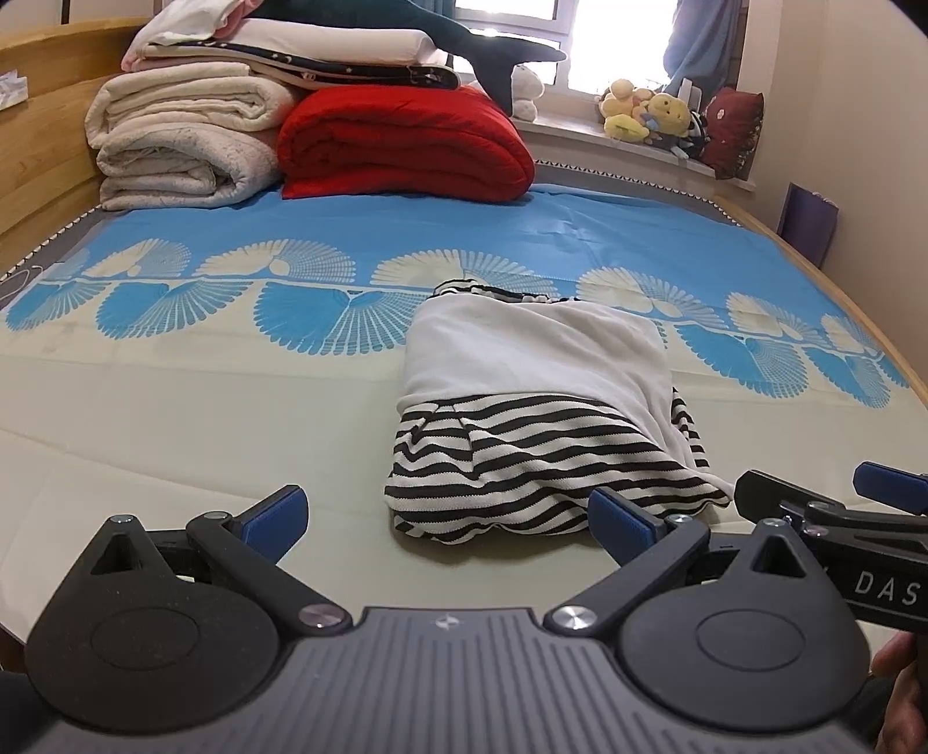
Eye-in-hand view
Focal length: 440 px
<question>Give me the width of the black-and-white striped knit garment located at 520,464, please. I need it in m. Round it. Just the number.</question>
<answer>0.10</answer>
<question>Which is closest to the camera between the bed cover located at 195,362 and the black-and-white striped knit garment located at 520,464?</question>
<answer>black-and-white striped knit garment</answer>
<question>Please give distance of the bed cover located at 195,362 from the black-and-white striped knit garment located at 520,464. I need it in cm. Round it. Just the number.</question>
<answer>39</answer>
